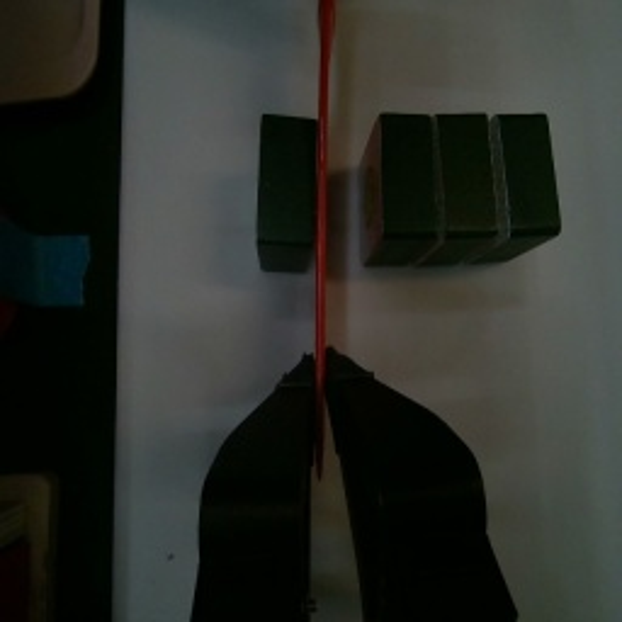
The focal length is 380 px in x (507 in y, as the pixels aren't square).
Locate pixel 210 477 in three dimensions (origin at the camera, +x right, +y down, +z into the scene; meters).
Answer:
(-0.020, 0.024, 0.073)

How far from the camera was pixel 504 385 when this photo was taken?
0.153m

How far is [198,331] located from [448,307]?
0.104 metres

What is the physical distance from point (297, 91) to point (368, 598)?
14.9 centimetres

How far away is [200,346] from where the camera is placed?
153mm

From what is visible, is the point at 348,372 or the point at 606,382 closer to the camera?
the point at 348,372

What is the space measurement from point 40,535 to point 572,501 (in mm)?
206

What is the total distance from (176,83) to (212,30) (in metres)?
0.026

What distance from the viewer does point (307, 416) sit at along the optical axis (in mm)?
95

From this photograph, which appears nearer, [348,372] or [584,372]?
[348,372]

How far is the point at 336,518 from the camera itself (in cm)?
14.4

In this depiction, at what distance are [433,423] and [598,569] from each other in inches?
4.58

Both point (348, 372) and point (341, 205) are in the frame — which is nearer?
point (348, 372)

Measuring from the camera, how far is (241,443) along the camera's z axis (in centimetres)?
8.4

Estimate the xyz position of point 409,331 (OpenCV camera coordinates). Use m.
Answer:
(0.040, 0.006, 0.155)

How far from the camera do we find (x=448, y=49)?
0.563ft

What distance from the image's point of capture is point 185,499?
5.72 inches

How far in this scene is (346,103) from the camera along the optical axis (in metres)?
0.167

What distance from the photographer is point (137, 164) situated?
16.2 centimetres

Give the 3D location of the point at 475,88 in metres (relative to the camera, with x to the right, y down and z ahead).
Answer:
(0.074, -0.077, 0.170)

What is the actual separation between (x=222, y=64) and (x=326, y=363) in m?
0.114
